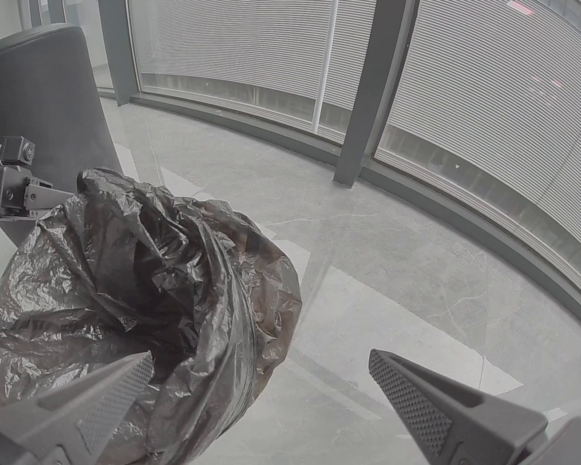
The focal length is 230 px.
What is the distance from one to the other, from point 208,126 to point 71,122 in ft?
2.399

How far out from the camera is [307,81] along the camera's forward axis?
71.2 centimetres

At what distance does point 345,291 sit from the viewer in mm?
446

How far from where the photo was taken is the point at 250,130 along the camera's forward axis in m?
0.877

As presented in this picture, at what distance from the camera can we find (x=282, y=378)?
32.1cm

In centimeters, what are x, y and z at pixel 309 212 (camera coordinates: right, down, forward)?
(5.0, -5.2, 59.7)

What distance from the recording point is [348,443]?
0.264 metres

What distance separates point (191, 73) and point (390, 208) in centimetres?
106.7

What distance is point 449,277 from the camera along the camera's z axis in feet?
1.661

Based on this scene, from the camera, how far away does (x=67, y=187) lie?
0.952 feet

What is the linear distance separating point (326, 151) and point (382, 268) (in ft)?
1.488

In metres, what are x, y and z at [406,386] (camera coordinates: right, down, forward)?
(0.042, 0.052, 0.066)

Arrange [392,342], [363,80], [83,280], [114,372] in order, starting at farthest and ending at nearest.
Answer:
1. [363,80]
2. [392,342]
3. [83,280]
4. [114,372]

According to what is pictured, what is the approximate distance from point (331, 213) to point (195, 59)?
95.7 cm

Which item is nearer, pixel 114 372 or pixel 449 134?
pixel 114 372

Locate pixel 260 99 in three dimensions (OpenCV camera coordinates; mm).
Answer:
(-109, -538, 849)

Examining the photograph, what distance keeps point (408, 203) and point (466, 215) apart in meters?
0.189

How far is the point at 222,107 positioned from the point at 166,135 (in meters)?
0.291

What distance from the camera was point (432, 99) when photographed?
0.542 metres

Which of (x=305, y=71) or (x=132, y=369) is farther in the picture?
(x=305, y=71)

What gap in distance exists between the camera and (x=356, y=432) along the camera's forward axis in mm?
276

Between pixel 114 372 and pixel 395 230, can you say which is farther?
pixel 395 230

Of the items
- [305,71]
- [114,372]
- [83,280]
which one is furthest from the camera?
[305,71]
